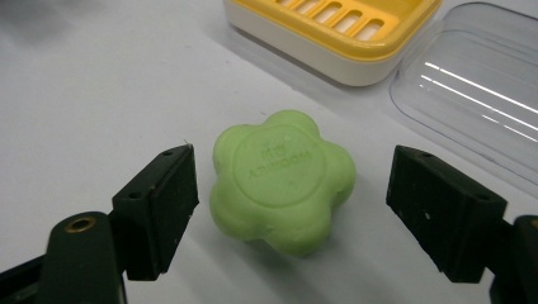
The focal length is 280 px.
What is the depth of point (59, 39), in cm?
21.9
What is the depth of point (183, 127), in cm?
16.9
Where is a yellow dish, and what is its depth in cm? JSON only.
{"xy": [330, 38], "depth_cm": 15.2}
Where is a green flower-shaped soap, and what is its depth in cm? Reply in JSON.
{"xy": [283, 181], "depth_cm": 10.9}
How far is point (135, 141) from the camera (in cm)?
16.5
